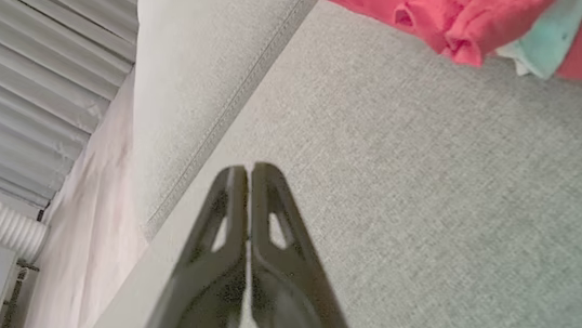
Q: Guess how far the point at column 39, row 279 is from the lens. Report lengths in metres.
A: About 2.878 m from the camera.
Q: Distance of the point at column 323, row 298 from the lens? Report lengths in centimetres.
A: Maybe 7.4 cm.
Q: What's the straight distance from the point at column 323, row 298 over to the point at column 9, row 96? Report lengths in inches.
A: Roughly 158.2 in in a straight line.
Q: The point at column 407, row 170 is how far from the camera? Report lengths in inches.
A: It's about 8.5 in away.
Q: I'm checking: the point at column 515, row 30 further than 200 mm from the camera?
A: No.
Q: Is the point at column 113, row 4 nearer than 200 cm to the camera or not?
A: No.
